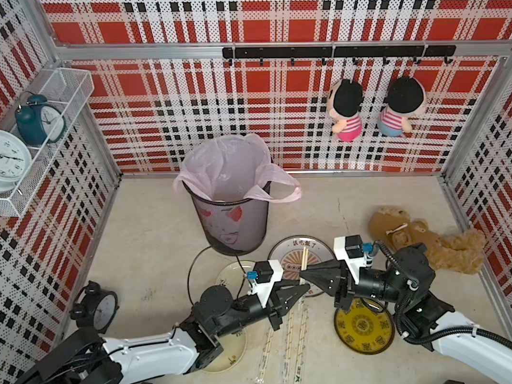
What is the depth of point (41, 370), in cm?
45.1
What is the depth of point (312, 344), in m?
0.866
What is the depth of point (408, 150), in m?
1.227
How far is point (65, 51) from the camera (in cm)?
89.8
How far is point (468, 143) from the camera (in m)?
1.130
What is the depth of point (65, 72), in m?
0.905
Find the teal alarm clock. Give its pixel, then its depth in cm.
(39, 123), 72.5 cm
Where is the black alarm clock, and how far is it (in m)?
(94, 308), 0.825 m
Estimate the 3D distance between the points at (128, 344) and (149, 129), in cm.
79.3
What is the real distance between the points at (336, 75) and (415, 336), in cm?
72.2
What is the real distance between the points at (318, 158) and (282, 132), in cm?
18.7
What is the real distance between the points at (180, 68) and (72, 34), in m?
0.274
